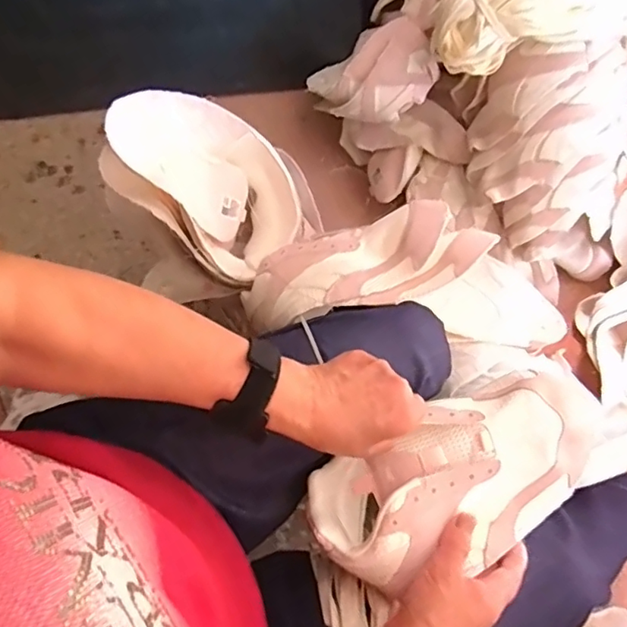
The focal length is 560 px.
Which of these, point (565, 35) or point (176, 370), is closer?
point (176, 370)

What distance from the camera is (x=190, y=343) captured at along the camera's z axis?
13.20 inches

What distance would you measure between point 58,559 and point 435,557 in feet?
0.97

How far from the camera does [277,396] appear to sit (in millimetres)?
360

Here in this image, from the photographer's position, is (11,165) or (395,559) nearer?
(395,559)

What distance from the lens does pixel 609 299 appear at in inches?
32.08

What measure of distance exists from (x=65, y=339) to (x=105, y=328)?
0.070 ft

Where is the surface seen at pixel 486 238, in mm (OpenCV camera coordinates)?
(161, -70, 520)

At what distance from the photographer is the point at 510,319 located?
0.70 m

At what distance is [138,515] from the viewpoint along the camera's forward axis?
0.29m

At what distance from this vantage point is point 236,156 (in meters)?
0.63

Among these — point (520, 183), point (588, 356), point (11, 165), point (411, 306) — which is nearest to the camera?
point (411, 306)

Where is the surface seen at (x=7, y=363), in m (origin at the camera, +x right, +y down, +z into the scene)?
(-0.165, 0.027, 0.300)

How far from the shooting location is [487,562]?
0.43 metres

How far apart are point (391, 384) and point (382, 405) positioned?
0.02 meters

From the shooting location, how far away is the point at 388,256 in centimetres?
54.3

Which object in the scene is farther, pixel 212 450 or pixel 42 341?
pixel 212 450

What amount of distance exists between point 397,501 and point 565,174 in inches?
19.58

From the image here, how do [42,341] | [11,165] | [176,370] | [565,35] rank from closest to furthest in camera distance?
[42,341]
[176,370]
[565,35]
[11,165]

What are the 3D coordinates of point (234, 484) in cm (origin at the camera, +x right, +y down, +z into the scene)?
(-6.4, 13.8, 45.2)

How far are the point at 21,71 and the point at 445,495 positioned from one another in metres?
1.00

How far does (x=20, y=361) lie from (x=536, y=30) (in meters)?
0.61

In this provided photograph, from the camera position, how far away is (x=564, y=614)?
0.44 metres
